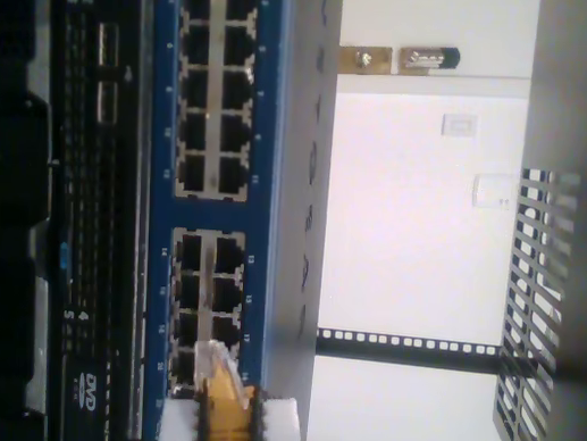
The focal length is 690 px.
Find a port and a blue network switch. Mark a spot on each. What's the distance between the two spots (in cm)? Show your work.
Port: pixel (108, 30), depth ≈ 22.6 cm
Blue network switch: pixel (244, 85), depth ≈ 23.0 cm
Offset in the image plane ≈ 4.7 cm
Depth offset = 23.0 − 22.6 = 0.4 cm
Distance = √(offset in the image plane² + depth offset²) = √(4.7² + 0.4²) = 4.7 cm
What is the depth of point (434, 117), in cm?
314.2
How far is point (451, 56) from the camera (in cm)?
303.9
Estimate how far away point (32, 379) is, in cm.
24.7
